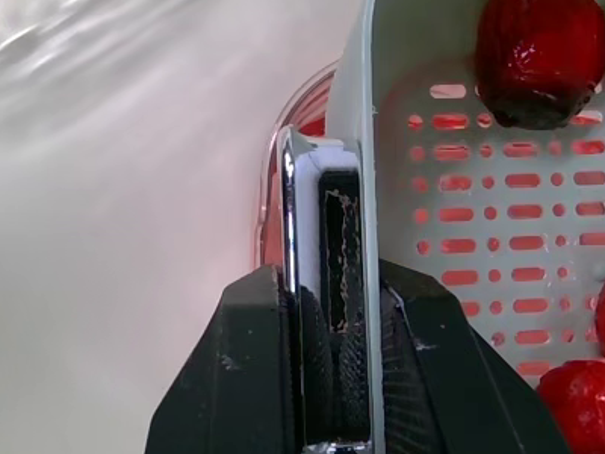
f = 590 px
camera to point column 466, row 24 distance pls
[A] 31.3 centimetres
[B] 20.4 centimetres
[C] 13.3 centimetres

C

Which is at less depth: point column 436, row 174 or point column 29, row 120?
[A] point column 436, row 174
[B] point column 29, row 120

A

What's the camera depth reading for point column 321, row 251?
[A] 4.2 centimetres
[B] 14.8 centimetres
[C] 7.9 centimetres

C

what is distance between point column 321, row 251 and point column 481, row 279
[A] 16.1 centimetres
[B] 7.6 centimetres

B

Need depth of point column 465, row 324 from the camera.
[A] 29.6 centimetres
[B] 3.5 centimetres
[C] 14.5 centimetres
[D] 7.1 centimetres

D

Compute the norm of the vector from point column 465, row 324 to point column 436, row 174.
[A] 18.4 centimetres
[B] 7.5 centimetres
[C] 4.8 centimetres
[D] 11.8 centimetres

B

Need depth of point column 344, row 168 from the camera.
[A] 8.1 centimetres
[B] 1.0 centimetres
[C] 4.0 centimetres
[D] 2.0 centimetres

A

From where this photo was taken, how far away is point column 481, row 279?
[A] 8.1 centimetres
[B] 25.0 centimetres
[C] 14.3 centimetres

C

